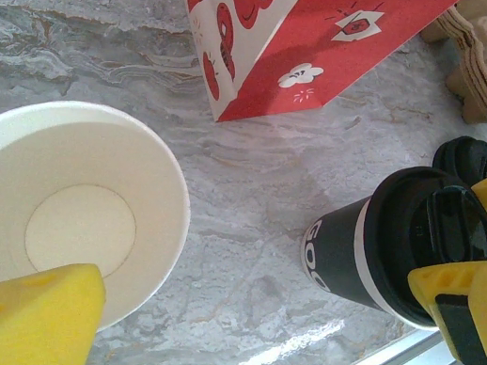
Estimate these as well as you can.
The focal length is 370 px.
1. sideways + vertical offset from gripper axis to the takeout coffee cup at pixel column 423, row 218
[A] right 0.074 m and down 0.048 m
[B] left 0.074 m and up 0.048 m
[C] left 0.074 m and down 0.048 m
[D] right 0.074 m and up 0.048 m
[A] right 0.074 m and down 0.048 m
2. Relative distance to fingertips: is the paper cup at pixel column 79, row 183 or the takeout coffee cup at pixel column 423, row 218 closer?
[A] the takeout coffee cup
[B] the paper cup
[A] the takeout coffee cup
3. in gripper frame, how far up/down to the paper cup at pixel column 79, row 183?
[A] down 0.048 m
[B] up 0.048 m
[A] down 0.048 m
